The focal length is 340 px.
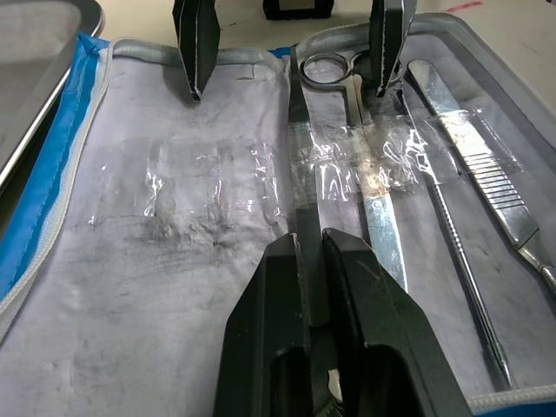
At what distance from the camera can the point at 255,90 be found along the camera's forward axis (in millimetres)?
146

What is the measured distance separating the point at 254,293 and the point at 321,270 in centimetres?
2.8

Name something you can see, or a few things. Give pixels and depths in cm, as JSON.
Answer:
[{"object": "slim instrument", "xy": [302, 165], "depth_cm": 11.8}]

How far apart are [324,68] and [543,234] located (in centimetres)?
10.5

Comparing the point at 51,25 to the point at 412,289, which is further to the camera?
the point at 51,25

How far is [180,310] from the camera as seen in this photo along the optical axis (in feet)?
0.308

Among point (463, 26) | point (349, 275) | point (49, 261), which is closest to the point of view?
point (349, 275)

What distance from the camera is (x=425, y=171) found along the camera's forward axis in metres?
0.113

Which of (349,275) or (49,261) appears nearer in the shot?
(349,275)

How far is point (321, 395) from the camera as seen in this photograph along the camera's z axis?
0.241 feet

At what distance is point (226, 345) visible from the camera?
62mm

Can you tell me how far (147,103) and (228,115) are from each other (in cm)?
3.5

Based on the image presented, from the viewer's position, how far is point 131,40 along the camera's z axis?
0.505ft

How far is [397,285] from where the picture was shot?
6.9 cm

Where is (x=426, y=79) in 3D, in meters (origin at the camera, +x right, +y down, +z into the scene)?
(0.062, -0.053, 0.142)

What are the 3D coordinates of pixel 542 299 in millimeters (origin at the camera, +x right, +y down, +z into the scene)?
(69, 24, 89)

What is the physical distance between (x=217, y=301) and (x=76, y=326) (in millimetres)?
38

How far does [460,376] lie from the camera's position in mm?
79
